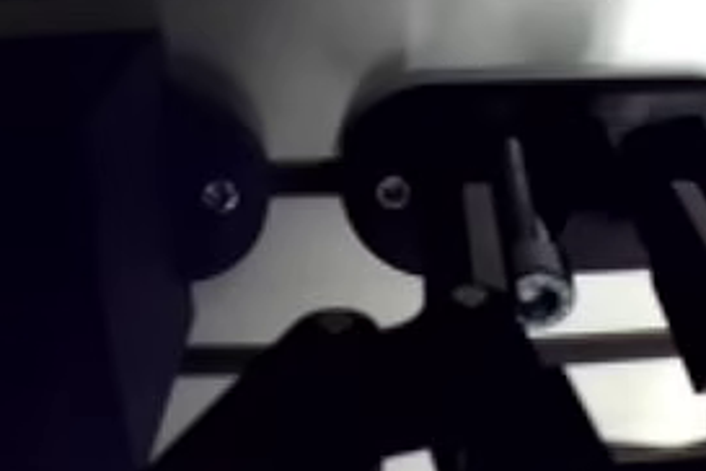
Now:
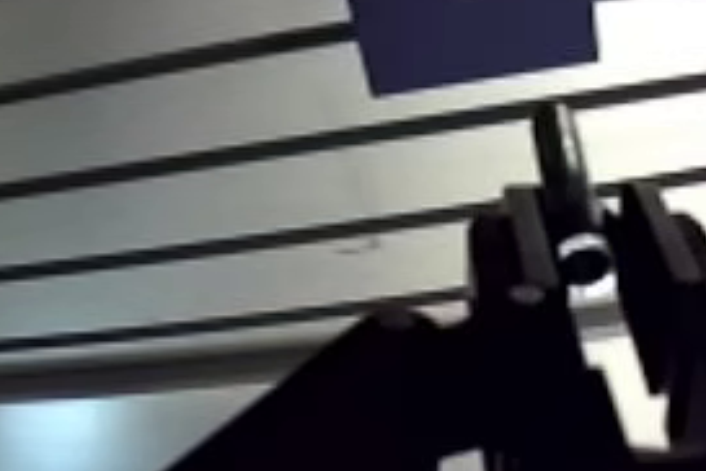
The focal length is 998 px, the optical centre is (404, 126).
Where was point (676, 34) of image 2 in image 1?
hidden
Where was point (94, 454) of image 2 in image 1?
out of view
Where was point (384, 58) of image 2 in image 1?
out of view
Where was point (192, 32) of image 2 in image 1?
out of view
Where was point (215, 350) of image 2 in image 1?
out of view
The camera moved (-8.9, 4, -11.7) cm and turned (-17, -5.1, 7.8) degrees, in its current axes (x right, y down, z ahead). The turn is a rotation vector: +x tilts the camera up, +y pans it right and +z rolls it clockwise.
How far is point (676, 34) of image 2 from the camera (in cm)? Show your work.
Same point in image 1: hidden, so can't triangulate
Depth by eye ≈ 38.7 cm
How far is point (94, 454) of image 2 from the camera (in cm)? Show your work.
Same point in image 1: out of view, so can't triangulate
Depth by eye ≈ 52.9 cm
